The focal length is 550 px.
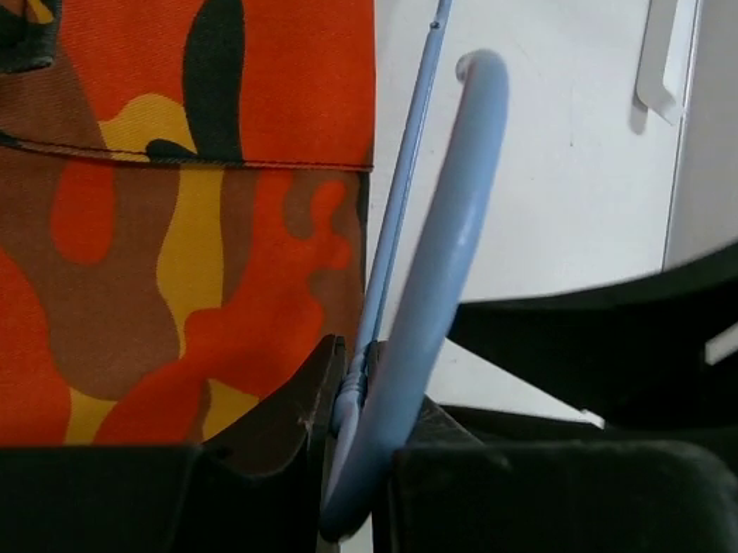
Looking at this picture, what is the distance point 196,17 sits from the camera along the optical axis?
15.5 cm

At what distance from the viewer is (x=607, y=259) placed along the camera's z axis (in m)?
0.406

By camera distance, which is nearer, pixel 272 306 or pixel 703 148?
pixel 272 306

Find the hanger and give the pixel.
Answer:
(438, 246)

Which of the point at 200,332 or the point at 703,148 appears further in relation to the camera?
the point at 703,148

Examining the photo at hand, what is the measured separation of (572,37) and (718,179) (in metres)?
0.284

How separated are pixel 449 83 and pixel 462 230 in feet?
0.722

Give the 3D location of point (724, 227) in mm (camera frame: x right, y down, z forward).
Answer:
(342, -47, 518)

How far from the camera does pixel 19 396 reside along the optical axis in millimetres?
136

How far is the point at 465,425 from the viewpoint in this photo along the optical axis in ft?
0.525

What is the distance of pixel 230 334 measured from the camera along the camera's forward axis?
0.167 m

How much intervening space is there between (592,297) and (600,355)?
0.072ft

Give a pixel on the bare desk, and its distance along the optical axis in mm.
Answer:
(547, 155), 333 mm

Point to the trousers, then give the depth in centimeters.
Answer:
(138,227), 15.4 centimeters

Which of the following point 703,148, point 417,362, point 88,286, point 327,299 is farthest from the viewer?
point 703,148

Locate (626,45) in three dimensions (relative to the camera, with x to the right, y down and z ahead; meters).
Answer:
(0.180, -0.162, 0.382)

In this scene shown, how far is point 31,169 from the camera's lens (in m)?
0.136

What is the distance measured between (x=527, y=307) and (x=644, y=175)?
0.996 feet

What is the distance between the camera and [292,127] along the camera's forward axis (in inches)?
6.68

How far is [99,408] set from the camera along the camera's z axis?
0.149 metres
